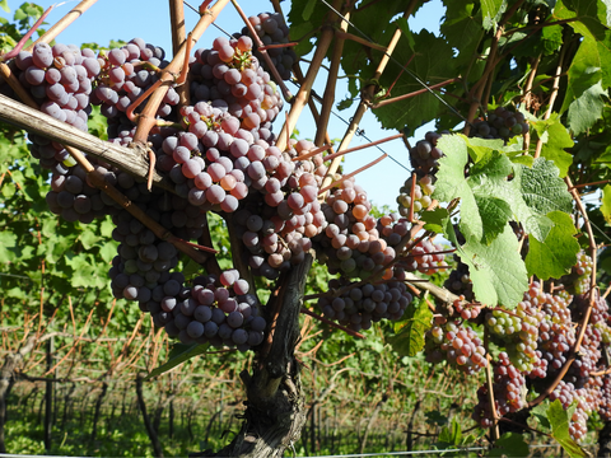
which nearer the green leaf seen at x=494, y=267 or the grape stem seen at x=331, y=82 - The green leaf
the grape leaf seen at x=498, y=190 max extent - 124 mm
